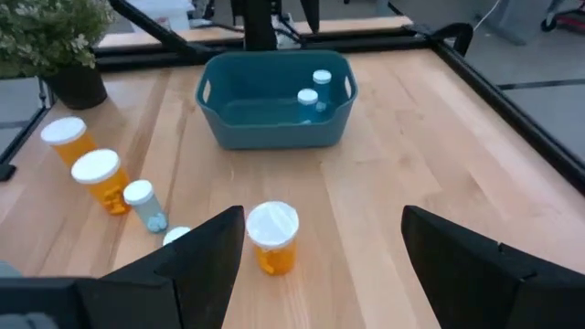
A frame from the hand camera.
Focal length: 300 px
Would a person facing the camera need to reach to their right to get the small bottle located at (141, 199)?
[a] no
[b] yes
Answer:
[b] yes
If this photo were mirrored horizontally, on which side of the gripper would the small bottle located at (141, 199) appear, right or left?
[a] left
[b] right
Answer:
[b] right
